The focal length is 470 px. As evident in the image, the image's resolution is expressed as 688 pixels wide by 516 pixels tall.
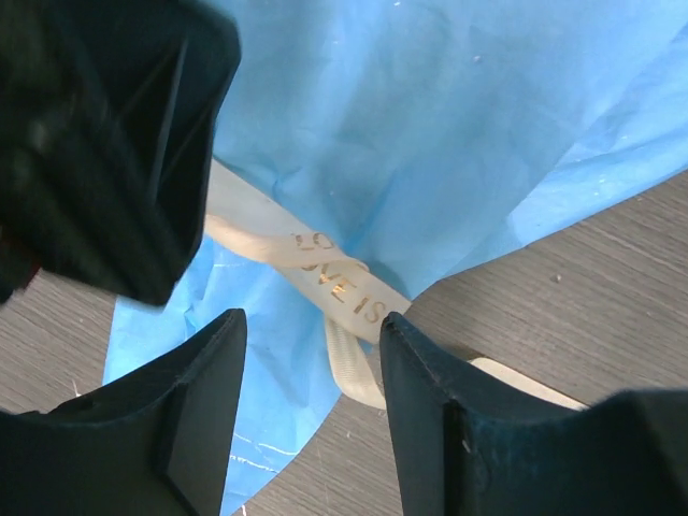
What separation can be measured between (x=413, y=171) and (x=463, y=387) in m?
0.112

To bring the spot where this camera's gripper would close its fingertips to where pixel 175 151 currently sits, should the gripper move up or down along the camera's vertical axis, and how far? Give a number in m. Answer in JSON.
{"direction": "up", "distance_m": 0.045}

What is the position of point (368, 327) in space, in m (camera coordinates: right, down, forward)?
(0.009, 0.027, 0.181)

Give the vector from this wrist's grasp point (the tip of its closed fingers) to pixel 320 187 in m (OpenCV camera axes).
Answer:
(0.001, -0.050, 0.048)

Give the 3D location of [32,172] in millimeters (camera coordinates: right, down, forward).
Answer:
(-44, -12, 64)

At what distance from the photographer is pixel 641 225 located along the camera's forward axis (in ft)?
0.726

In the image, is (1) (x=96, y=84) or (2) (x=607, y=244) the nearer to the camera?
(1) (x=96, y=84)

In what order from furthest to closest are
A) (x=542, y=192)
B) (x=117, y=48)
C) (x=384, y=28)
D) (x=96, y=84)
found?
(x=542, y=192)
(x=384, y=28)
(x=117, y=48)
(x=96, y=84)

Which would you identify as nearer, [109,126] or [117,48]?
[109,126]

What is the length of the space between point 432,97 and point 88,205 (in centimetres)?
13.2

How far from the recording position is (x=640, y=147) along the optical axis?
0.602 ft

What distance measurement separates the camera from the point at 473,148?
17.4cm

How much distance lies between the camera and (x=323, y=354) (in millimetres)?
193

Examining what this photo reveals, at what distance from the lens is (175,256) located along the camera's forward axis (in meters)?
0.089

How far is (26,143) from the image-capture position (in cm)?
5.8

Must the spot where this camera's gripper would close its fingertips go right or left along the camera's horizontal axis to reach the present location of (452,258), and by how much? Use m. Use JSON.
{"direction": "right", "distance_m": 0.053}

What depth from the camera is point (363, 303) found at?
0.585 feet

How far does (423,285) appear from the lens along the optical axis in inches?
7.35

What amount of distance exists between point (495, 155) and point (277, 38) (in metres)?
0.091

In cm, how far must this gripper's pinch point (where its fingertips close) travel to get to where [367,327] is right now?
3.8

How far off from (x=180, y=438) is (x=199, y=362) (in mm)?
20

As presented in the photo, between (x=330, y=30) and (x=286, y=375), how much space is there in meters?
0.140

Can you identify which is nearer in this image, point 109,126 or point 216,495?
point 109,126

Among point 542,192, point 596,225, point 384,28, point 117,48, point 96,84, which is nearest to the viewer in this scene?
point 96,84

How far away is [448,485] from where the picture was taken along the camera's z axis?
0.071 metres

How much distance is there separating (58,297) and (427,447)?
0.261 m

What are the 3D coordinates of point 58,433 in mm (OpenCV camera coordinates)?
(-27, 17, 42)
